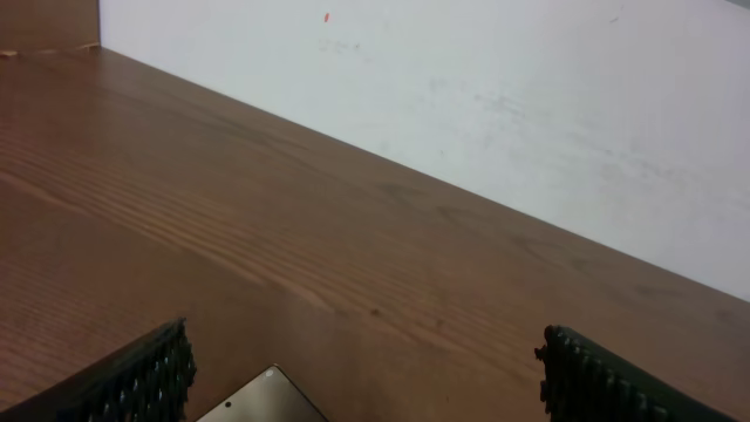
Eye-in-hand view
From the wrist camera view, is the phone on the gripper's left side? Write 1 for yes and 0 for no. Answer: 1
Forward gap along the approach axis between gripper tips and the phone? Use a full sentence. Answer: The fingertips would draw even with the phone after a forward move of 9.3 cm.
To center the gripper's aim on the phone, which vertical direction in the camera picture? Use a full sentence. Answer: To be aimed dead at the phone, I should move in my camera view down.
